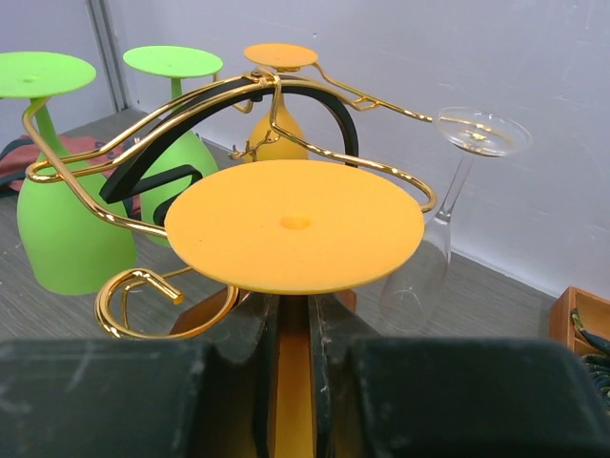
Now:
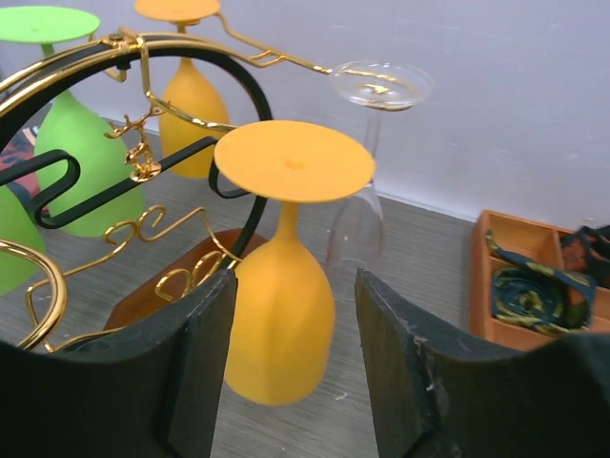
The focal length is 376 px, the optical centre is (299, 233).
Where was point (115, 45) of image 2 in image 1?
[256, 80]
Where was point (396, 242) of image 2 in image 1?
[467, 303]
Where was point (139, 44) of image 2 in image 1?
[275, 81]
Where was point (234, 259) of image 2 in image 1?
hidden
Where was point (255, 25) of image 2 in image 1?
[358, 74]
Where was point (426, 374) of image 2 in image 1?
on the gripper
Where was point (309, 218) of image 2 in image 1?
hidden
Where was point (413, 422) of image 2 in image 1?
on the gripper
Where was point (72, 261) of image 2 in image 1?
[154, 263]
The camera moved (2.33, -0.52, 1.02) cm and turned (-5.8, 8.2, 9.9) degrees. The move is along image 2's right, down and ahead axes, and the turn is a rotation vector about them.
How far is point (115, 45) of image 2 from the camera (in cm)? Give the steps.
Match in image 1: (256, 80)
Lens distortion: small
With the camera's turn undone = (256, 80) rotated by (5.8, -8.2, -9.9) degrees = (165, 43)
Shift in x = 165 - 115 = 50 px
Pixels from centre = 165 - 299 = -134 px
Depth = (focal length * move right - pixels from centre * move ahead) / shift = (376 * 2.33 - (-134) * 1.02) / 50 = (876.08 - (-136.68)) / 50 = 1012.76 / 50 = 20.3 cm
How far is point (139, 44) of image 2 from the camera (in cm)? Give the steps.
Match in image 1: (275, 81)
Lens distortion: small
With the camera's turn undone = (275, 81) rotated by (5.8, -8.2, -9.9) degrees = (186, 42)
Shift in x = 186 - 139 = 47 px
Pixels from centre = 186 - 299 = -113 px
Depth = (focal length * move right - pixels from centre * move ahead) / shift = (376 * 2.33 - (-113) * 1.02) / 47 = (876.08 - (-115.26)) / 47 = 991.34 / 47 = 21.1 cm
